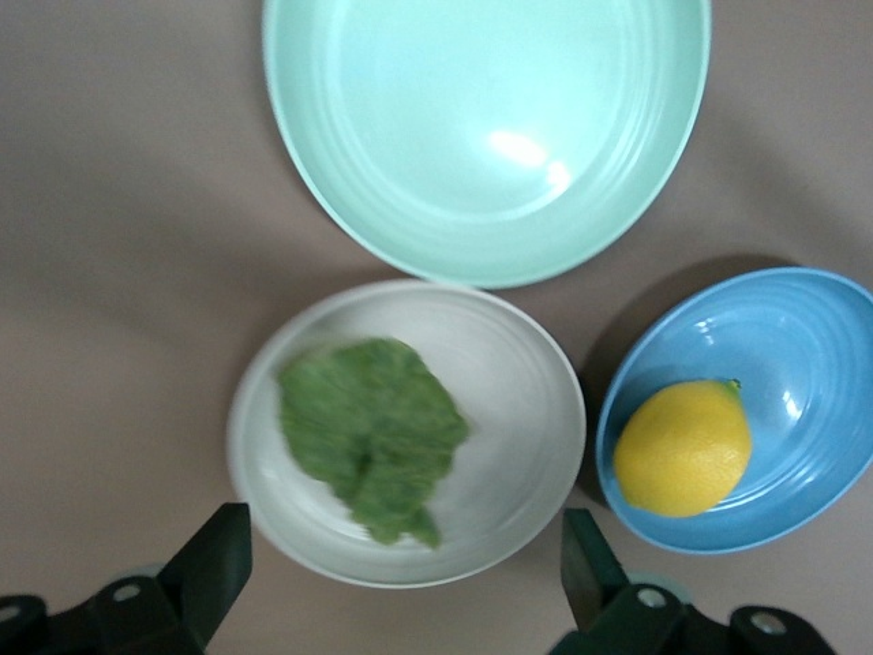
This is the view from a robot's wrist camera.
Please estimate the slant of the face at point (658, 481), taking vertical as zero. 52°
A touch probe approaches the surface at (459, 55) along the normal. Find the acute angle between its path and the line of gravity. 2°
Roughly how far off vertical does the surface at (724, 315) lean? 74°
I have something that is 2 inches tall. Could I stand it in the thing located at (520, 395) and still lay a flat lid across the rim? no
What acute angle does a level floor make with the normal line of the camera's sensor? 69°
